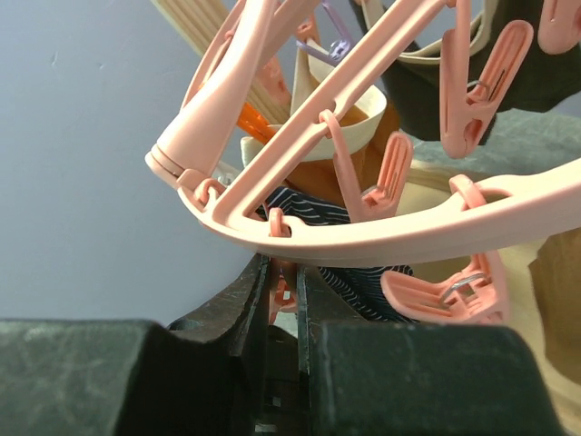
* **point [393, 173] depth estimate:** 17.3 centimetres
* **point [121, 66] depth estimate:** 48.1 centimetres
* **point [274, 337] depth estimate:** 15.7 centimetres
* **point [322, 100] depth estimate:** 13.1 centimetres
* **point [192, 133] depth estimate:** 17.1 centimetres
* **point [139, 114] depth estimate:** 51.8 centimetres
